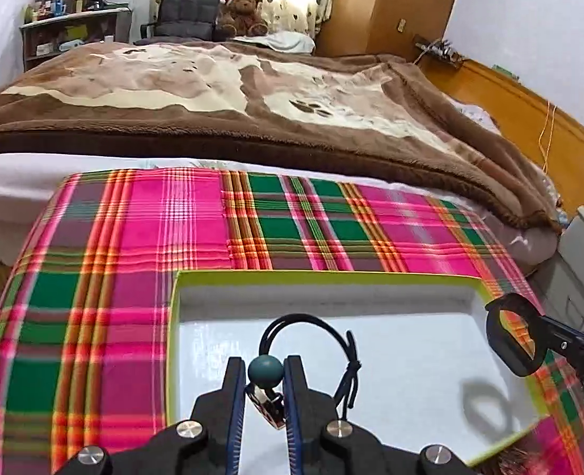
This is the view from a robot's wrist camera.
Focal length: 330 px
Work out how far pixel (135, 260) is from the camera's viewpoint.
~0.237 m
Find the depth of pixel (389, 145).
~0.725 m
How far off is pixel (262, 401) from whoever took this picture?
~0.111 m
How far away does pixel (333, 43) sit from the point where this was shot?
~2.059 m
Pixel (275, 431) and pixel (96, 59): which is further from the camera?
pixel (96, 59)
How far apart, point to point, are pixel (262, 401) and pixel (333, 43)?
~2.474 m
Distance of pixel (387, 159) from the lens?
~0.564 m
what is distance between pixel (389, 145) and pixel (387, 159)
~0.187 m
